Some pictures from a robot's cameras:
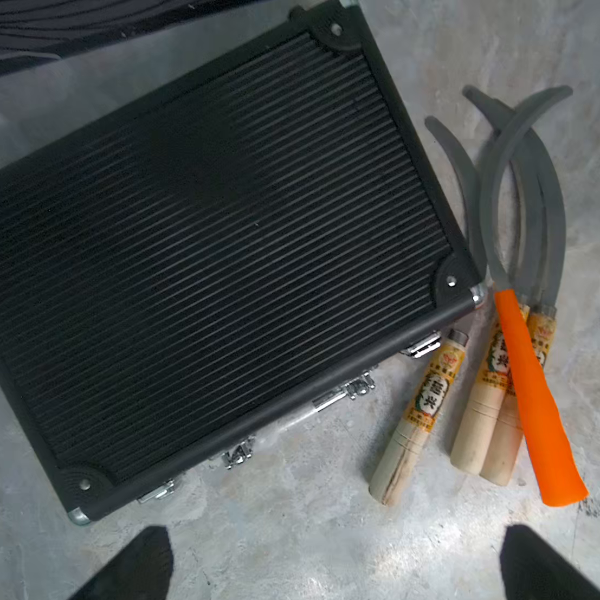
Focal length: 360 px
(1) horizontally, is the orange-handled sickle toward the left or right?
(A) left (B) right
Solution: (B) right
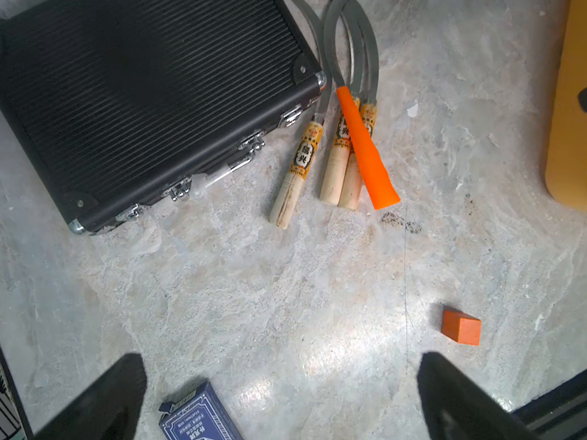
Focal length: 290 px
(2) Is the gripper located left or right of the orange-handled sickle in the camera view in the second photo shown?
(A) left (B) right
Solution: (A) left
